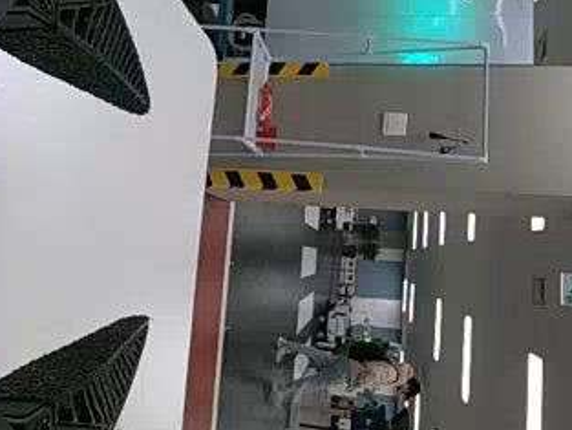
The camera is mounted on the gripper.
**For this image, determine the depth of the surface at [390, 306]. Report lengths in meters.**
12.59 meters.

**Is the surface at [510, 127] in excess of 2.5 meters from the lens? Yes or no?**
No.

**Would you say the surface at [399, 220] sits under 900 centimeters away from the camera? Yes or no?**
No.

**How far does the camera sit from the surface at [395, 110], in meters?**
2.07 meters.

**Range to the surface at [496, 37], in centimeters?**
206 centimeters.

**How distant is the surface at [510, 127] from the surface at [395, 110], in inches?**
23 inches.

